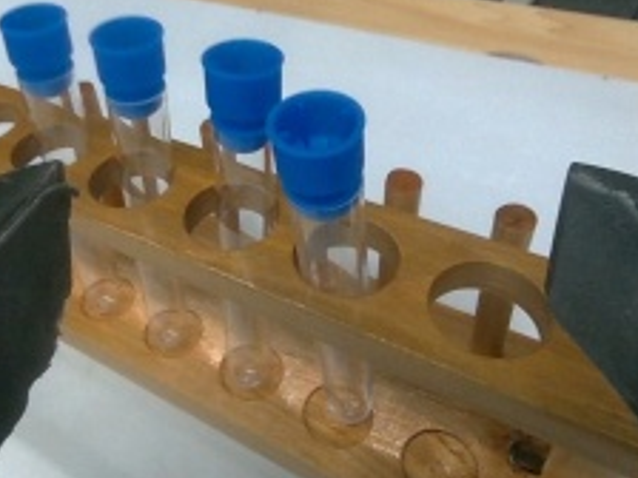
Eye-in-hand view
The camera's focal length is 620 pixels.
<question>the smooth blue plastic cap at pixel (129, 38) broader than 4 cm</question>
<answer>no</answer>
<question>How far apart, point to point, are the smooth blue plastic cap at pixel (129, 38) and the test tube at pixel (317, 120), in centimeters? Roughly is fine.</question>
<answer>About 5 cm, straight-line.</answer>
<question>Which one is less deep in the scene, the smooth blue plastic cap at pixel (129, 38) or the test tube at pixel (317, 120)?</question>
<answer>It's the test tube.</answer>
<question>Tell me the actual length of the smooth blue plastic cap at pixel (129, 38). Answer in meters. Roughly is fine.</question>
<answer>It's about 0.02 m long.</answer>
